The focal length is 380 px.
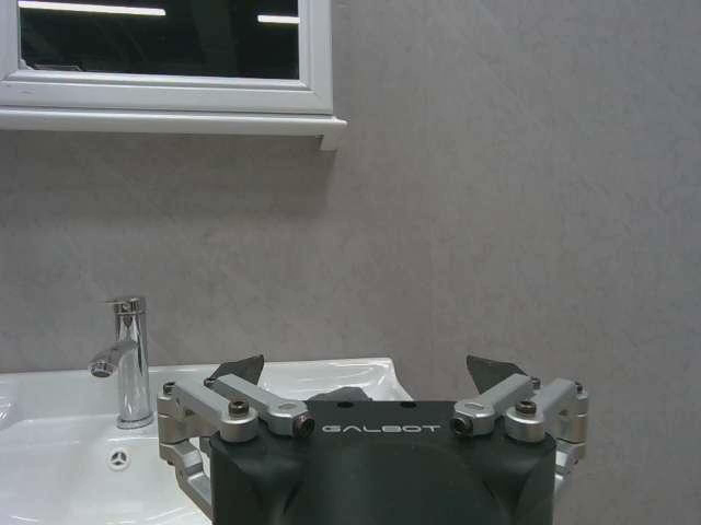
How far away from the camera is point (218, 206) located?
629 mm

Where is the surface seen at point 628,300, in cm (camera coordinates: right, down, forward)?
(53.7, 10.0, 72.2)

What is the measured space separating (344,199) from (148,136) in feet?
1.114

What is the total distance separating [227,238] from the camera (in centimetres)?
63.0

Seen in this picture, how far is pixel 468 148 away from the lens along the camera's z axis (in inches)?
27.23

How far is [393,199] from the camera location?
672 millimetres

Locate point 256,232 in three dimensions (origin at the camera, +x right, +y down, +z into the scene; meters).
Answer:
(-0.155, -0.027, 0.637)

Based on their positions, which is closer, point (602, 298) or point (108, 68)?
point (108, 68)

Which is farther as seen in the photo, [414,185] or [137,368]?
[414,185]

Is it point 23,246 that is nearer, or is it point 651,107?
point 23,246

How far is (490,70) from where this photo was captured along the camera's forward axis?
69.8 cm

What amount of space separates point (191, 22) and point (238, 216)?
1.004 ft

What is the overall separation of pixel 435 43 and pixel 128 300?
2.187 feet

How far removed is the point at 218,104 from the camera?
1.759ft

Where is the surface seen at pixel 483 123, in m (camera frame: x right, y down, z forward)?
(0.248, -0.232, 0.696)

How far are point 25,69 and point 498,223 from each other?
0.770m

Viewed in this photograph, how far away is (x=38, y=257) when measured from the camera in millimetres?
588

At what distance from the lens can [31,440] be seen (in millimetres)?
514

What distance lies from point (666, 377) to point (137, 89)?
1044 millimetres

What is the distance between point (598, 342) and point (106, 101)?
36.13 inches

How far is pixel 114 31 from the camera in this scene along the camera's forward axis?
555 millimetres
